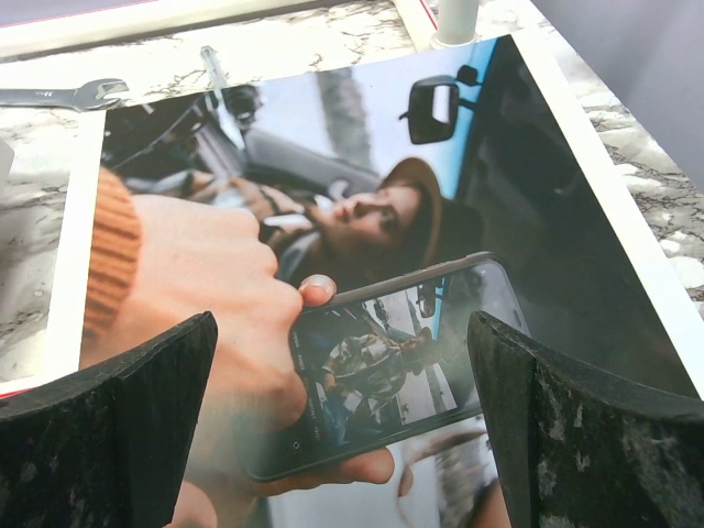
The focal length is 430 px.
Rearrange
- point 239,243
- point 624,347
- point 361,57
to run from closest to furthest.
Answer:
point 624,347, point 239,243, point 361,57

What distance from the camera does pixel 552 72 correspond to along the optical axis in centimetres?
26.0

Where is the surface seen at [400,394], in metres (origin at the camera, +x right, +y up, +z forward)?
(0.020, -0.055, 0.186)

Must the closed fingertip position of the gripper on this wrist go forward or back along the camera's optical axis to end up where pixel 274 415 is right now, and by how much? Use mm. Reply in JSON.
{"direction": "forward", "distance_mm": 37}

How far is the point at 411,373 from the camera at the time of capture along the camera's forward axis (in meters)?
0.190

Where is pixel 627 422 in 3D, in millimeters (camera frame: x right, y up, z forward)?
(39, -22, 61)

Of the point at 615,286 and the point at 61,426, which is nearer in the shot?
the point at 61,426

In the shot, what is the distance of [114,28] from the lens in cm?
41.4

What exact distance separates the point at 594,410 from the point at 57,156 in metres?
0.393

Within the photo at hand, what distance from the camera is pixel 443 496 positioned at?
0.169m

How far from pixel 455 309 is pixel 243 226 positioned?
0.118 m

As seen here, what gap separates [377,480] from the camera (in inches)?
6.80

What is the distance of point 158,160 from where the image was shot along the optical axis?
252mm

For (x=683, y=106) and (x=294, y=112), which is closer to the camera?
(x=294, y=112)

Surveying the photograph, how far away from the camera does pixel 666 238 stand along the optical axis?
0.822 feet

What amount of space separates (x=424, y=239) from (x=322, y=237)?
2.04 inches

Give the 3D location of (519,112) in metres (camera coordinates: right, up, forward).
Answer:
(0.096, 0.090, 0.250)

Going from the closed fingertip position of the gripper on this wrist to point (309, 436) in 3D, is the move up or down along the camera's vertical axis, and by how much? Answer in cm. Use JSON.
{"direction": "down", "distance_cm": 5.2}

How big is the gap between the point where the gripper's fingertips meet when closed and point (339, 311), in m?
0.056

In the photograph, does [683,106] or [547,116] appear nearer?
[547,116]

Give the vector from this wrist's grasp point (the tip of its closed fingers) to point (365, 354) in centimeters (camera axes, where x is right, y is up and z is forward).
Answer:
(1.0, -2.0, 4.6)

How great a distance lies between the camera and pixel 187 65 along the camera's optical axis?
390 mm

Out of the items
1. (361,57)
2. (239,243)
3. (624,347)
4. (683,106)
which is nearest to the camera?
(624,347)

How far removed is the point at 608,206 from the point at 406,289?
0.114m

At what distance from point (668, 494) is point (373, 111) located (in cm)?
23.9

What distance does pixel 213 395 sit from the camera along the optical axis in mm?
191

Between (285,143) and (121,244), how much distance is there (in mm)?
106
